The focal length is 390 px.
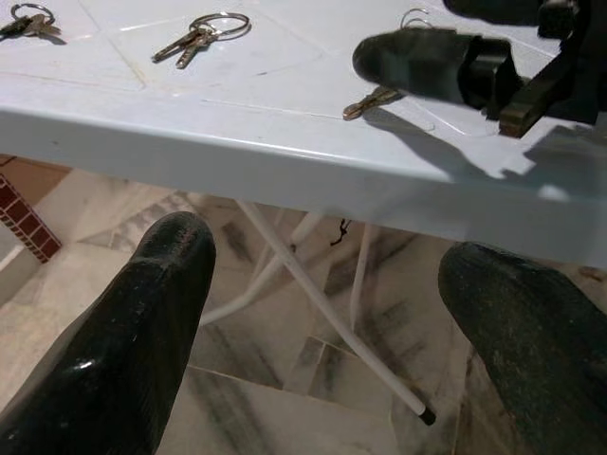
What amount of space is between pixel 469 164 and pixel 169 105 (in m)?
0.166

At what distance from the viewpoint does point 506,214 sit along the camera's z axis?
0.590ft

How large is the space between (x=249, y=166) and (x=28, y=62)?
0.620ft

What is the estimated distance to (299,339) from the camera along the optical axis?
887 mm

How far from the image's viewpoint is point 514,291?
0.074 metres

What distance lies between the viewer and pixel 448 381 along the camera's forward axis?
827mm

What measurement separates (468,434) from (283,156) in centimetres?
81.0

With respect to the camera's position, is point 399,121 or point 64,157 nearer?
point 399,121

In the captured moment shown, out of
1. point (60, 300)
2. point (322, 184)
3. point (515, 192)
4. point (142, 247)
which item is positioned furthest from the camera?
point (60, 300)

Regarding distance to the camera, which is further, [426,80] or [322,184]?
[322,184]

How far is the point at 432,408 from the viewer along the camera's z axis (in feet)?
2.629

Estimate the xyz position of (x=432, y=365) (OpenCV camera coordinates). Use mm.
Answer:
(279, 306, 846)

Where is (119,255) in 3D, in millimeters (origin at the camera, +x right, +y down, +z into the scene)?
(-502, 79, 1037)

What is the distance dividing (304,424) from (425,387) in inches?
10.51

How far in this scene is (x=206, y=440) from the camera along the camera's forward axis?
792 mm

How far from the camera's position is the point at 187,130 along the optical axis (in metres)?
0.208

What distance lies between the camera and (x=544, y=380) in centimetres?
6.5

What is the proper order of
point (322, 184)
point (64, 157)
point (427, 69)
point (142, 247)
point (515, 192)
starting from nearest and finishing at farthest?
point (142, 247) < point (427, 69) < point (515, 192) < point (322, 184) < point (64, 157)

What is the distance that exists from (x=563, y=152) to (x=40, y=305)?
43.97 inches

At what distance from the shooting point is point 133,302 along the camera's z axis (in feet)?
0.206

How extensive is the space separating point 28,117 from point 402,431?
81.9 cm

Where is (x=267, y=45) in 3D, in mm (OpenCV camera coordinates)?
(-26, -125, 268)

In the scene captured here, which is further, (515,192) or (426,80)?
(515,192)
